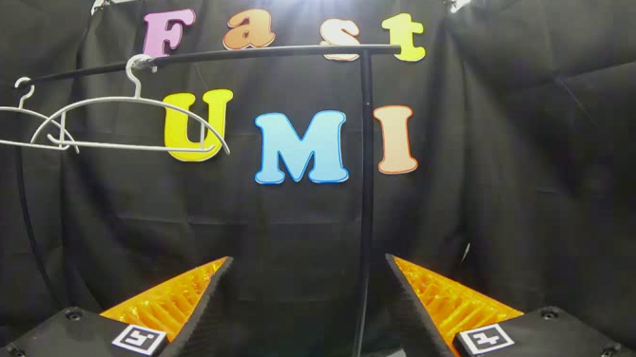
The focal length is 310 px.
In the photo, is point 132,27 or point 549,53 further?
point 132,27

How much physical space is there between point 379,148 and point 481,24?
68.6cm

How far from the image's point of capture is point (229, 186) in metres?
1.04

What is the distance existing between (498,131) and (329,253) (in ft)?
2.54

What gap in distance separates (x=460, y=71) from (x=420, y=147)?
0.41 meters

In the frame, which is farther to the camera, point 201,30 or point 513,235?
point 201,30

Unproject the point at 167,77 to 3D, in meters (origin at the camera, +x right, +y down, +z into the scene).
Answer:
(-0.637, -0.463, 1.098)

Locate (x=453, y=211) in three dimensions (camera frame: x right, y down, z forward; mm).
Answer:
(523, 159, 1093)

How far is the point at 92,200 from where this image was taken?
957 mm

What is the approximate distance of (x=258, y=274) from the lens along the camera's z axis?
1.03 m

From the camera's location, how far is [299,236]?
1.06 meters

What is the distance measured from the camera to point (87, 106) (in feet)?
3.27

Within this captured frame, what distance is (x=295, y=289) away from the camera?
3.454 feet

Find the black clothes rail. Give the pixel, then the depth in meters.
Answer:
(234, 55), 0.445 meters

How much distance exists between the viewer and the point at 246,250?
3.376 feet

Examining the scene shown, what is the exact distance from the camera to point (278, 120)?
1.11m

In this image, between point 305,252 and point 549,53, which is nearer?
point 549,53

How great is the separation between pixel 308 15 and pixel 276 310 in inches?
54.32
